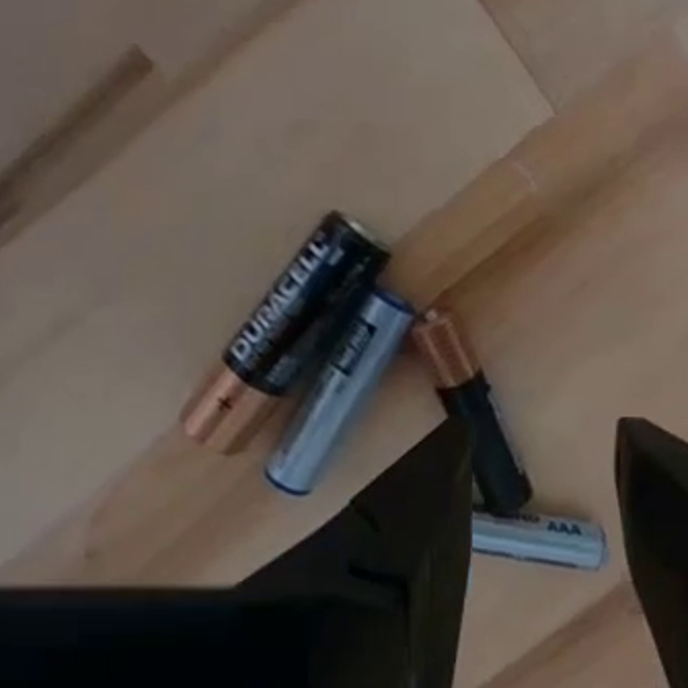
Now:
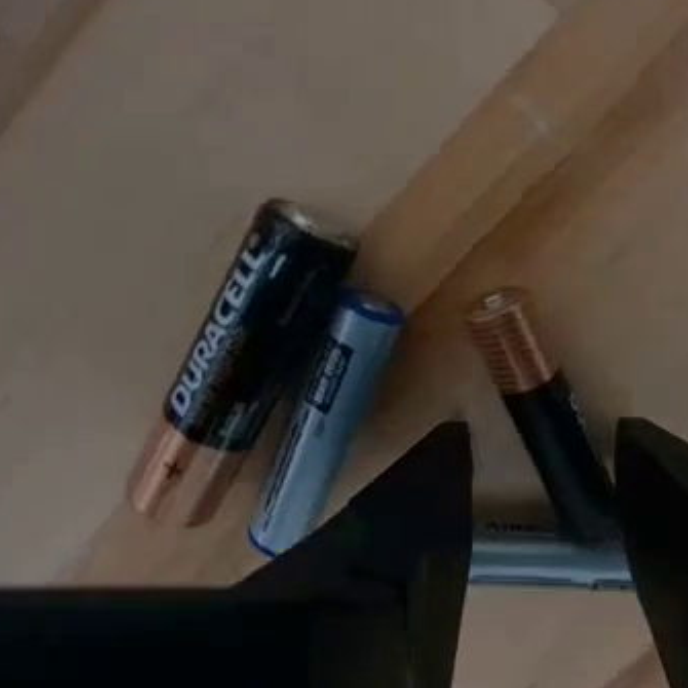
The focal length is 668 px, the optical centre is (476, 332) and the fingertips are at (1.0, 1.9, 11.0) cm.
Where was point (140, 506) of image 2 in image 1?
[191, 430]
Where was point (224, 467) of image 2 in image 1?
[263, 407]
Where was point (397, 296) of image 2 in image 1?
[411, 295]
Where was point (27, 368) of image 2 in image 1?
[122, 311]
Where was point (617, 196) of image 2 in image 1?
[578, 244]
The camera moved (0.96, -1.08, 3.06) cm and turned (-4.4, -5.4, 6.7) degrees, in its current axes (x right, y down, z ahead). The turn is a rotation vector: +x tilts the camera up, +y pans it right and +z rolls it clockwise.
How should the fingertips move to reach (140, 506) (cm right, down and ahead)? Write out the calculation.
Match in image 1: (191, 430)
Lens distortion: small
Corrected for the turn = (191, 430) rotated by (4.4, 5.4, -6.7) degrees = (275, 403)
Disparity in x = 275 - 140 = 135 px
Pixels from centre = 275 - 476 = -201 px
Depth = (focal length · move right - pixels from centre · move ahead) / disparity = (668 · 0.96 - (-201) · 3.06) / 135 = (641.28 - (-615.06)) / 135 = 1256.34 / 135 = 9.3 cm
Right of the camera = (x - centre x) · depth / focal length = (140 - 476) · 9.3 / 668 = -4.7 cm
Down from the camera = (y - centre y) · depth / focal length = (506 - 332) · 9.3 / 668 = 2.4 cm
From the fingertips = (right, down, depth) - fingertips = (-4.7, 2.4, 9.3) - (1.0, 1.9, 11.0) = (-5.7, 0.5, -1.7) cm
Would closing now pinch that exact spot? no
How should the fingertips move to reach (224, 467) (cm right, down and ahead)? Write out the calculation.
Match in image 1: (263, 407)
Lens distortion: small
Corrected for the turn = (263, 407) rotated by (4.4, 5.4, -6.7) degrees = (338, 374)
Disparity in x = 338 - 224 = 114 px
Pixels from centre = 338 - 476 = -138 px
Depth = (focal length · move right - pixels from centre · move ahead) / disparity = (668 · 0.96 - (-138) · 3.06) / 114 = (641.28 - (-422.28)) / 114 = 1063.56 / 114 = 9.3 cm
Right of the camera = (x - centre x) · depth / focal length = (224 - 476) · 9.3 / 668 = -3.5 cm
Down from the camera = (y - centre y) · depth / focal length = (467 - 332) · 9.3 / 668 = 1.9 cm
From the fingertips = (right, down, depth) - fingertips = (-3.5, 1.9, 9.3) - (1.0, 1.9, 11.0) = (-4.5, 0.0, -1.7) cm
Would closing now pinch that exact spot? maybe
